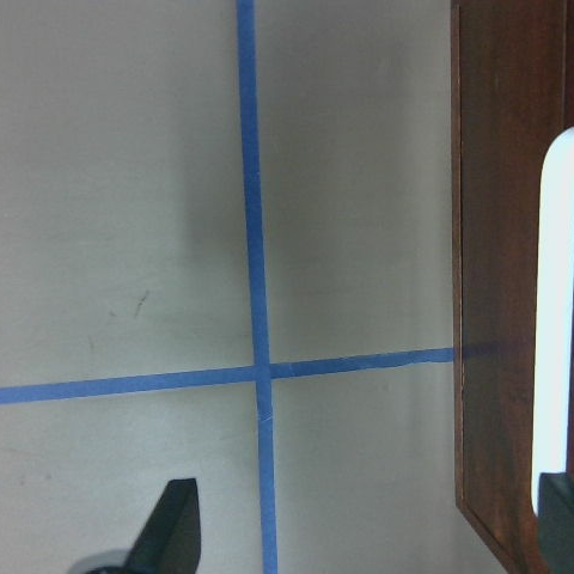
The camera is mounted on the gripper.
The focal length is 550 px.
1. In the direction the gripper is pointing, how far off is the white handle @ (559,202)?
5.1 centimeters
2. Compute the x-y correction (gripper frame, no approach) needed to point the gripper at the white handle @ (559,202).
right 7.3 centimeters; up 8.4 centimeters
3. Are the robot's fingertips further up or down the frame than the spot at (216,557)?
up
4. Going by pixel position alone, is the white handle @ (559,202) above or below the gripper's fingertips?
above
